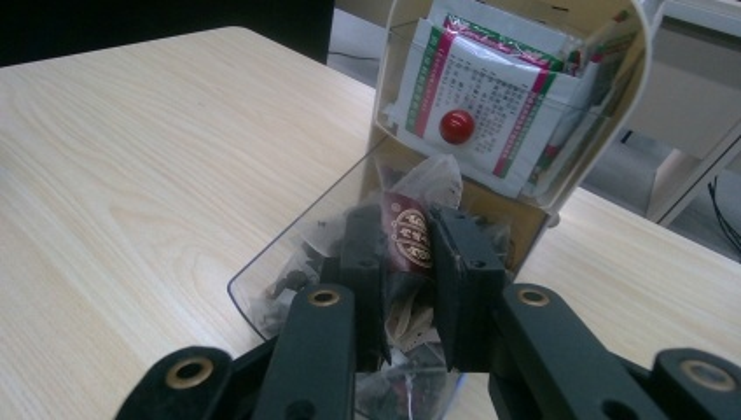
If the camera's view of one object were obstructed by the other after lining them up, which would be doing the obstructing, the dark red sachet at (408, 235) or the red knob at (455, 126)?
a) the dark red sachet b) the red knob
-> a
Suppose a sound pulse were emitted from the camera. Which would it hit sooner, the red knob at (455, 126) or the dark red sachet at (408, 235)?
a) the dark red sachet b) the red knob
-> a
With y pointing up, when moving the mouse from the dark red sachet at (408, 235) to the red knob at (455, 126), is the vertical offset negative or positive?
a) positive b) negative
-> a
